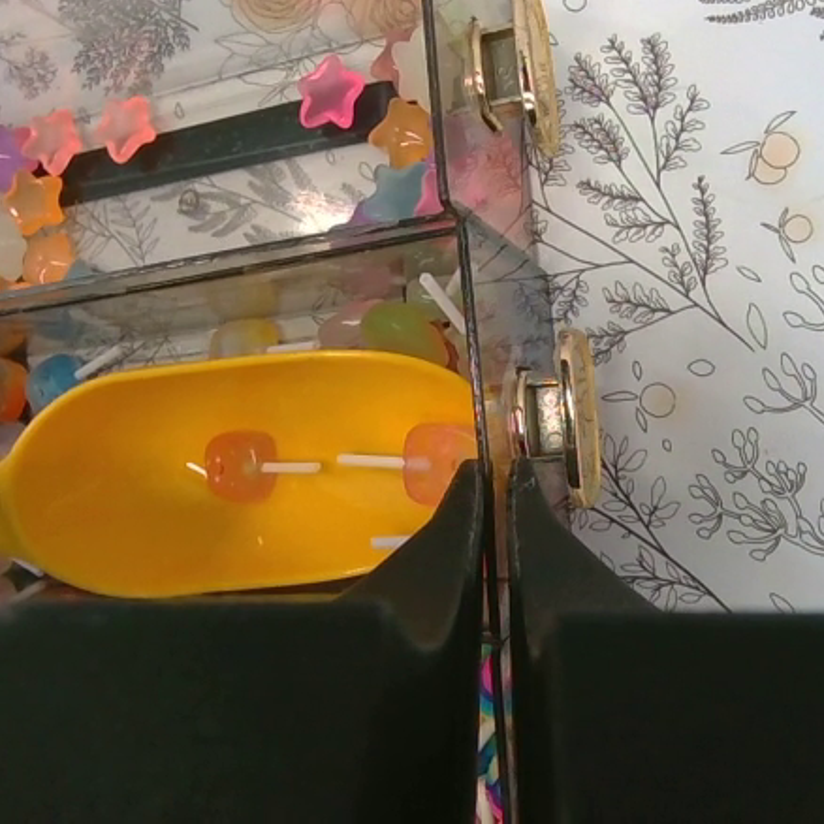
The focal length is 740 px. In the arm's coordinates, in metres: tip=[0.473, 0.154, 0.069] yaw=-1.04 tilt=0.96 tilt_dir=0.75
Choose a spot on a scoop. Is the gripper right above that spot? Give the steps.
Scoop: pixel (100, 499)
Going straight down, the gripper lands at: (559, 462)
Error right in the picture ≈ -0.114 m
Error up in the picture ≈ -0.009 m
Picture right, in the arm's axes = (cos(yaw), sin(yaw)) = (cos(-1.04), sin(-1.04)) = (0.506, -0.862)
Picture up, in the arm's axes = (-sin(yaw), cos(yaw)) = (0.862, 0.506)
Move = error right · picture right + error up · picture up = -0.114 · (0.506, -0.862) + (-0.009) · (0.862, 0.506) = (-0.065, 0.094) m
Goal = tip + move = (0.473, 0.154) + (-0.065, 0.094) = (0.408, 0.248) m
Distance to move = √((-0.065)² + 0.094²) = 0.114 m
Lined up (within 0.02 m)? 0.114 ≥ 0.02, so no
